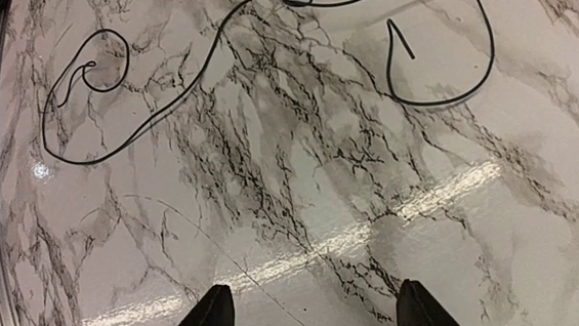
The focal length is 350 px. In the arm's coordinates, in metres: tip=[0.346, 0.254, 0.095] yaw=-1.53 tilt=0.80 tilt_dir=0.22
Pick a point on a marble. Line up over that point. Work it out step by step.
Marble: pixel (295, 188)
Going straight down, the gripper lands at: (345, 274)
Gap right in the picture ~ -0.026 m
Gap up in the picture ~ 0.047 m
Picture right, in the arm's axes = (cos(yaw), sin(yaw)) = (cos(-1.53), sin(-1.53)) = (0.041, -0.999)
Picture up, in the arm's axes = (-sin(yaw), cos(yaw)) = (0.999, 0.041)
Move = gap right * picture right + gap up * picture up = -0.026 * (0.041, -0.999) + 0.047 * (0.999, 0.041) = (0.046, 0.028) m
Goal = tip + move = (0.346, 0.254) + (0.046, 0.028) = (0.392, 0.282) m
Distance to move = sqrt(0.046**2 + 0.028**2) = 0.054 m
Lined up to begin with (within 0.02 m)? 0.054 >= 0.02, so no
